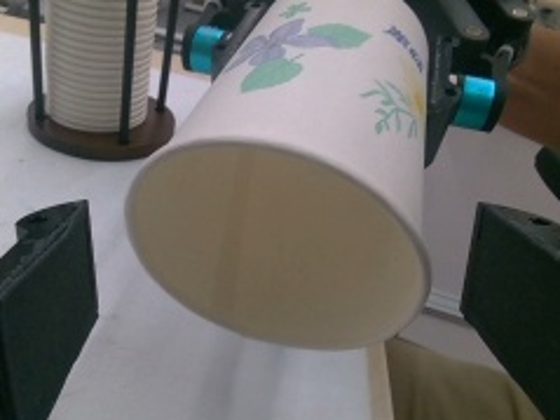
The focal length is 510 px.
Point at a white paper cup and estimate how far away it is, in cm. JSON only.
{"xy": [284, 170], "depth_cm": 9.6}
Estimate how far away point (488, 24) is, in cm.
17.2
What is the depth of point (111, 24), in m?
0.310
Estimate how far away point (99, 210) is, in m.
0.301
